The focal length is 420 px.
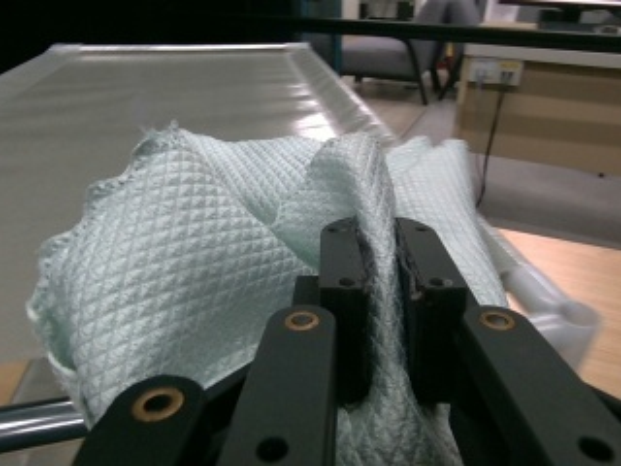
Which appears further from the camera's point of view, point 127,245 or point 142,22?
point 142,22

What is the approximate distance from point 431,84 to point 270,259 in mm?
3928

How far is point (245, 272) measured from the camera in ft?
0.397

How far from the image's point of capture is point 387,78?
3.369 m

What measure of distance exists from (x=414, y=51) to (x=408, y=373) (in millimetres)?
3538

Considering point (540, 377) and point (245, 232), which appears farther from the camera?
point (245, 232)

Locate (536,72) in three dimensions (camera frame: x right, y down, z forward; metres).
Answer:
(0.751, -0.533, 1.343)

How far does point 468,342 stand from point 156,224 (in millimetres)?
87

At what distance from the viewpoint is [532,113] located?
1402 mm

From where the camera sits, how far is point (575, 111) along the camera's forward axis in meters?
1.348

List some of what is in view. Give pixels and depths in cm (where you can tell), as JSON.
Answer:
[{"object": "wooden desk", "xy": [610, 107], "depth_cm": 130.4}, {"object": "silver sheet", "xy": [125, 96]}, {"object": "cloth", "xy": [202, 282], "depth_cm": 11.4}]

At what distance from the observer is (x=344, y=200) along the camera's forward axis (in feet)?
0.390

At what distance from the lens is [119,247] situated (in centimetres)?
11.3

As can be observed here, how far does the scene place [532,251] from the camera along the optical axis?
1.535 ft

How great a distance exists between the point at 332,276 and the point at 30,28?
1322 millimetres

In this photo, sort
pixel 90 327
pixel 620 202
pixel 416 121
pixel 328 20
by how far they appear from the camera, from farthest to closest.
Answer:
pixel 416 121 → pixel 620 202 → pixel 328 20 → pixel 90 327

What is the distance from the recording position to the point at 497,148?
1.494 meters

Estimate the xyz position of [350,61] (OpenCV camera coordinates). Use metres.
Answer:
(0.305, -1.301, 3.174)
